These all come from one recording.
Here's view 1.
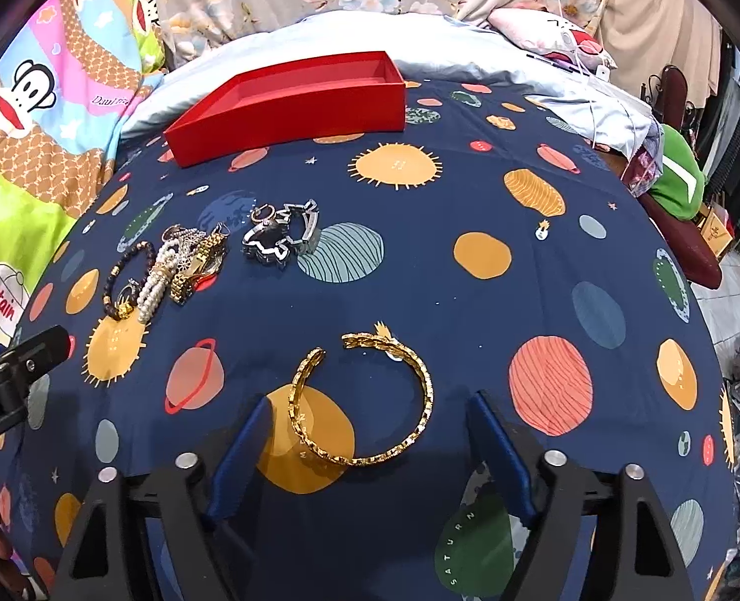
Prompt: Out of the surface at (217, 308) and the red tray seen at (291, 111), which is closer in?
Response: surface at (217, 308)

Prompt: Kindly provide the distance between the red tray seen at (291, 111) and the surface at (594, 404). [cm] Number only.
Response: 31

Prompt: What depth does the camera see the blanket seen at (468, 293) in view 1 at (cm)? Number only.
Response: 15

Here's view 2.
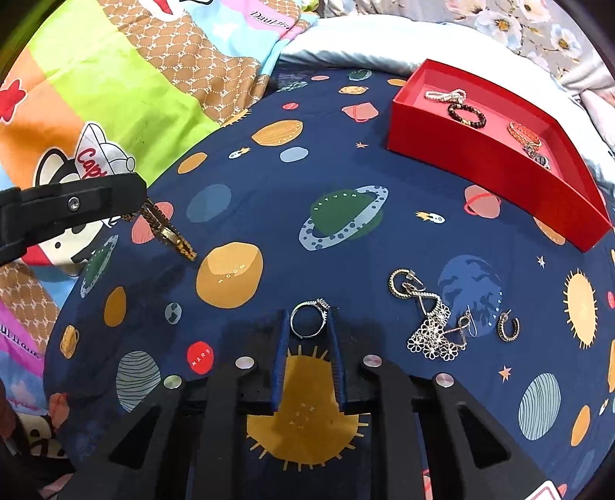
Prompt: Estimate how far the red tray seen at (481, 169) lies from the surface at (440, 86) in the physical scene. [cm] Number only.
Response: 24

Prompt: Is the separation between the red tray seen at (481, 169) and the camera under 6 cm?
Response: No.

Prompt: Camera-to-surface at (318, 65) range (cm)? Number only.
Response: 33

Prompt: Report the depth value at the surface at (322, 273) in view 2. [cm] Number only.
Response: 14

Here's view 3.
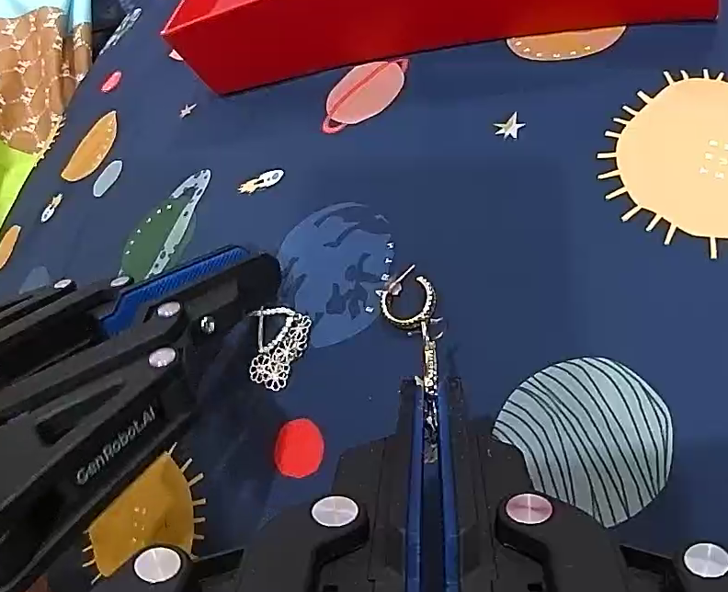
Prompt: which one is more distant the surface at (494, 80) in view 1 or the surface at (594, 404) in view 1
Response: surface at (494, 80) in view 1

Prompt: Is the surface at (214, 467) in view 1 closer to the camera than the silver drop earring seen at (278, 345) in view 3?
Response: Yes.

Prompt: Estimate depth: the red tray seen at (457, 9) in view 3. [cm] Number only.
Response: 20

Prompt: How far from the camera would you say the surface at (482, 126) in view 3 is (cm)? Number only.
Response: 19

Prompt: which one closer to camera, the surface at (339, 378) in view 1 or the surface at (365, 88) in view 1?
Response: surface at (339, 378) in view 1

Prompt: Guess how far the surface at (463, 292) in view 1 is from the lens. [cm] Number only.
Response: 15

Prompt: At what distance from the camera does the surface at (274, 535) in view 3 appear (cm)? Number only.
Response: 8

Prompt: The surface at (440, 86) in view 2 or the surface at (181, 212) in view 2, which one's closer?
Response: surface at (181, 212) in view 2

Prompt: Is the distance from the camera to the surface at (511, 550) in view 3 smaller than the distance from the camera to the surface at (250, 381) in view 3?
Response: Yes.

